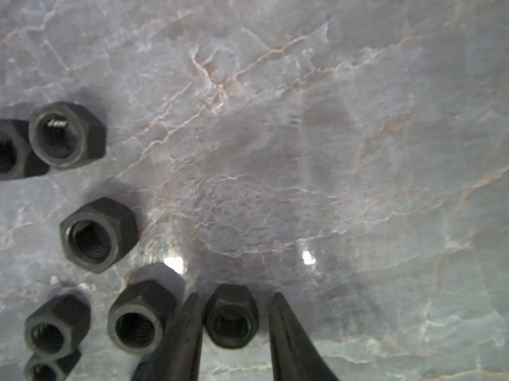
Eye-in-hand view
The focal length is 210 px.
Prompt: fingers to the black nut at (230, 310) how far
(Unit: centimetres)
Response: 1.1 centimetres

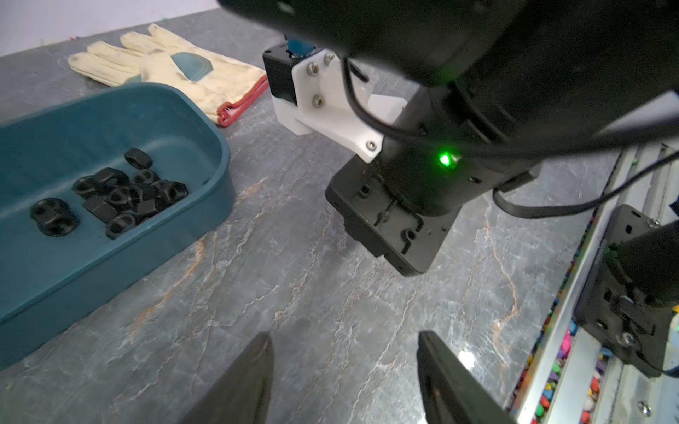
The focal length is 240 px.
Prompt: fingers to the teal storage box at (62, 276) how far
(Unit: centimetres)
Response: 17.7 centimetres

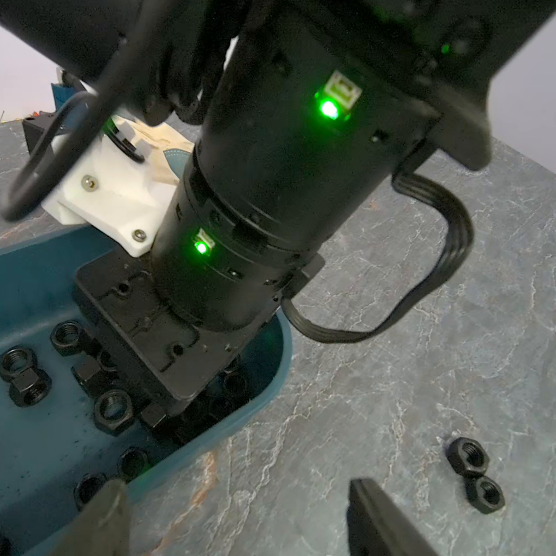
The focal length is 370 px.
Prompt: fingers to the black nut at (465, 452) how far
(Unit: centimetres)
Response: 22.8 centimetres

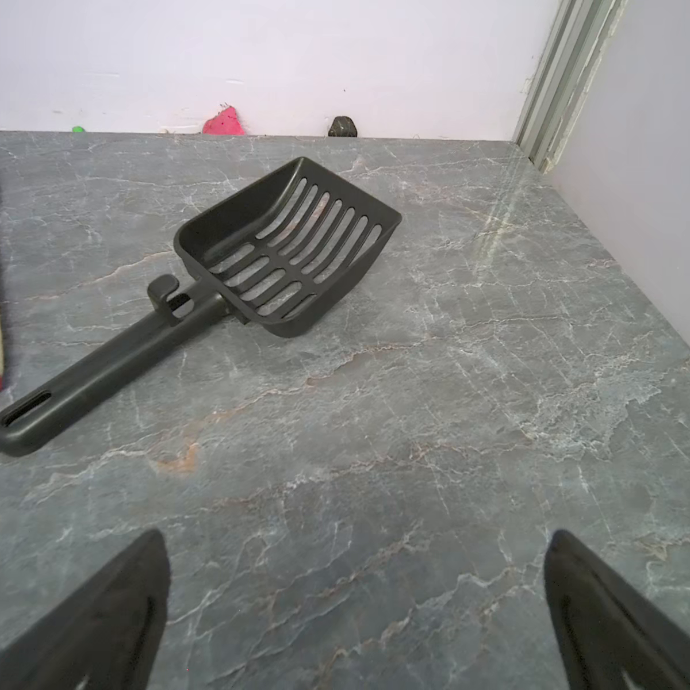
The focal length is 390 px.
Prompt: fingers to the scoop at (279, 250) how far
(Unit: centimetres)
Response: 20.4 centimetres

